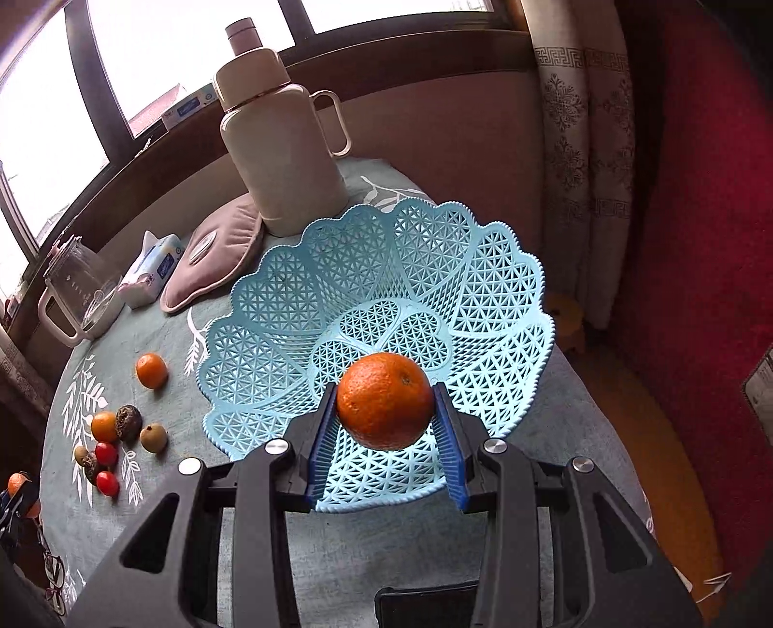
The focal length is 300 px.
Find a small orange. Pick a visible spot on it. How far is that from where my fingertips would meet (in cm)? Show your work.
Where the fingertips would meet: at (385, 398), depth ≈ 12.9 cm
Small orange: at (385, 402), depth ≈ 9.9 cm
Forward = object depth - fingertip depth = 9.9 - 12.9 = -3.0 cm
Right of the fingertips ≈ 0.0 cm
Down from the fingertips ≈ -0.7 cm
Straight-line distance = √(forward² + right² + down²) = √((-3.0)² + 0.0² + (-0.7)²) = 3.1 cm
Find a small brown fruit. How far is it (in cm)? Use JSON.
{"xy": [154, 439], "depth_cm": 18.4}
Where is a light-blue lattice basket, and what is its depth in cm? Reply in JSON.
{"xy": [420, 282], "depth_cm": 22.7}
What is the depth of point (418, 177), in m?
0.626
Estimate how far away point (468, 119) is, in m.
0.556
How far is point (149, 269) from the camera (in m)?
0.365
